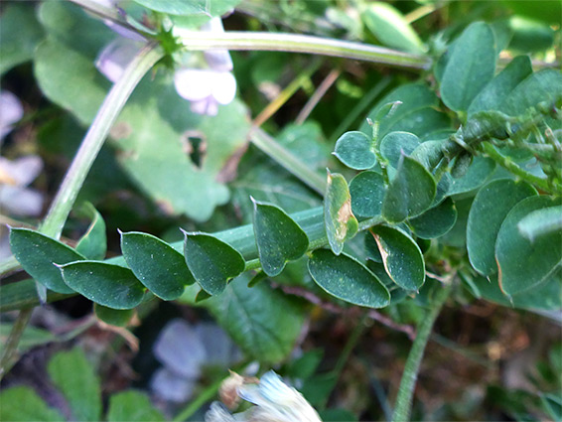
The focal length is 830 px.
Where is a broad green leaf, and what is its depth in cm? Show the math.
Location: (258, 319)
Endpoints: (220, 294), (294, 343)
Span in the image = sqrt((294 - 220)**2 + (343 - 294)**2) = 89 px
Physical span ~ 1.8 cm
Distance = focal length * physical span / span in the image = 830 * 1.8 / 89 = 16.8 cm
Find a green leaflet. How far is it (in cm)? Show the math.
Location: (491, 219)
Endpoints: (473, 266), (508, 179)
Span in the image = sqrt((508 - 473)**2 + (266 - 179)**2) = 94 px
Physical span ~ 1.4 cm
Distance = focal length * physical span / span in the image = 830 * 1.4 / 94 = 12.4 cm
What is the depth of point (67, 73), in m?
0.167
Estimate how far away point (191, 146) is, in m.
0.175
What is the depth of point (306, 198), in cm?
17.5
